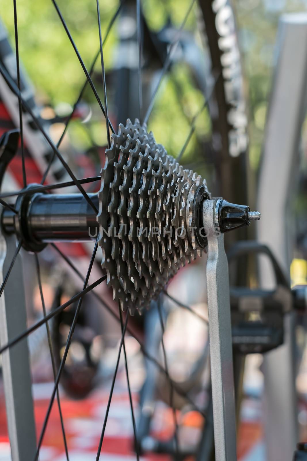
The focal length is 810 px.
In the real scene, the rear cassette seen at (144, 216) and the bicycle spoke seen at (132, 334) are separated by 116 mm, point to point.
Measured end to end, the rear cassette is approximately 107 mm.
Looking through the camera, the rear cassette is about 463 mm away.
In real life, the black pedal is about 96 mm long.
